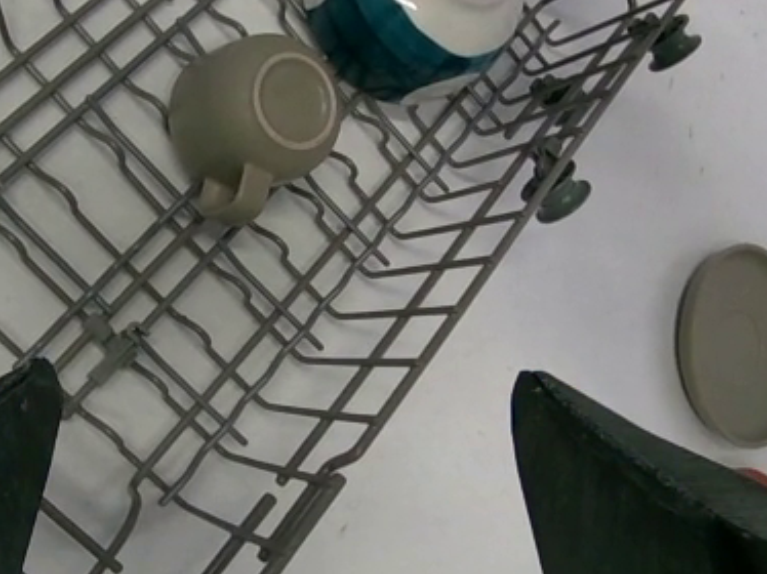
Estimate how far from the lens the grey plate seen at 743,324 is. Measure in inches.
The depth is 22.4 inches.
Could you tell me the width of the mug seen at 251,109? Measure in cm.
Maybe 7.3 centimeters.
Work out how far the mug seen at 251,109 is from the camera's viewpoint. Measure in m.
I'd say 0.317 meters.
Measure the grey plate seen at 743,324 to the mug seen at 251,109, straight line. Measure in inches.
~16.8 inches
